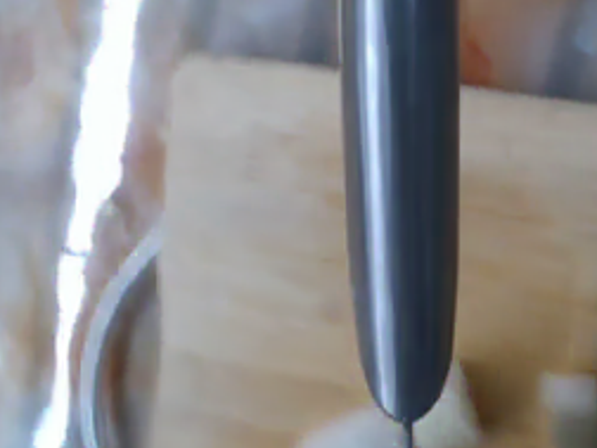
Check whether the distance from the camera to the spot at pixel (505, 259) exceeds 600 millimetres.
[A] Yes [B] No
B
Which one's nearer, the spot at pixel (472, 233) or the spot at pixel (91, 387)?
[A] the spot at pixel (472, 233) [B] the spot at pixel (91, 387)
A
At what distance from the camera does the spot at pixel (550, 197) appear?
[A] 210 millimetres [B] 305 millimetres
B
